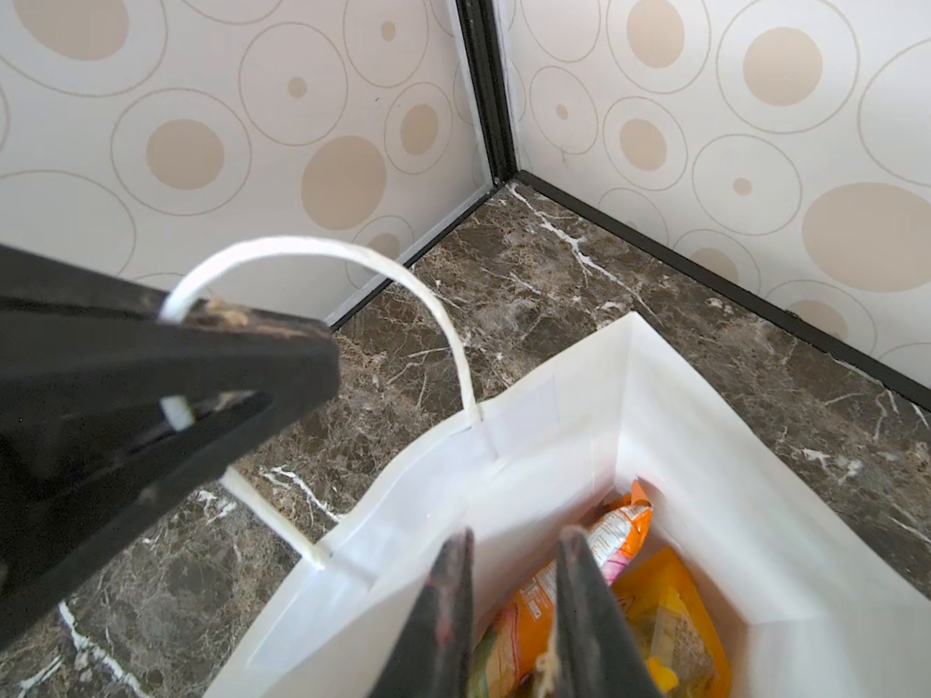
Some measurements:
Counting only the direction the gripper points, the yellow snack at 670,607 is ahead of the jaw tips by 11 cm.
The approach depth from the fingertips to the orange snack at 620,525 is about 12 cm.
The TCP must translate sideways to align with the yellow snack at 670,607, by 10 cm right.
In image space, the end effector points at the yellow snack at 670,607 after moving down.
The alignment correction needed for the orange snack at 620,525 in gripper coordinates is 6 cm right and 14 cm down.
